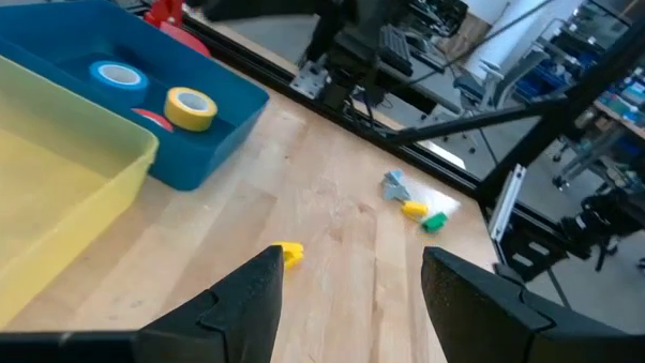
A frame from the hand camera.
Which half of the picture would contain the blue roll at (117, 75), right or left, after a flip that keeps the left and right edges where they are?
Left

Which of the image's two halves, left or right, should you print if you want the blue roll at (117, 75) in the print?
Left

